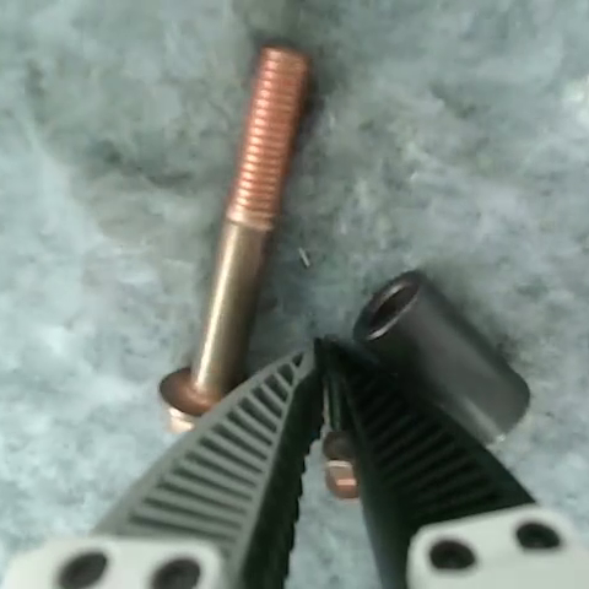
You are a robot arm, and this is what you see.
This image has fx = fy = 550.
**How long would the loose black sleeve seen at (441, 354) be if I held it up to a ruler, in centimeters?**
Approx. 3.8 centimeters.

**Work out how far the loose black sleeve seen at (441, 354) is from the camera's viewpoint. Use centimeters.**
Approx. 10.5 centimeters.

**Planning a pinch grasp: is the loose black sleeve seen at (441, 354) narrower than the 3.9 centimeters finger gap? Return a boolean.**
True

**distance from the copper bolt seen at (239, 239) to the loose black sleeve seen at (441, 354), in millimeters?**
Approx. 43 millimeters.

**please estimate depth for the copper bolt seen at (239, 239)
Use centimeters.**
Approx. 10.1 centimeters.

